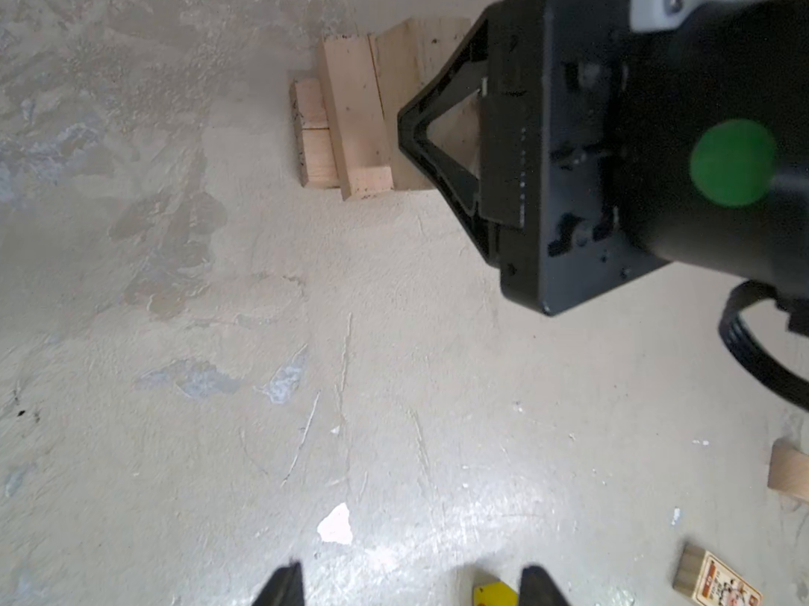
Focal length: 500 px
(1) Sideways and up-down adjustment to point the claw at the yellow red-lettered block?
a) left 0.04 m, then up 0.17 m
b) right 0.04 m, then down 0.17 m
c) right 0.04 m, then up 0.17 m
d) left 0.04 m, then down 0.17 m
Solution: b
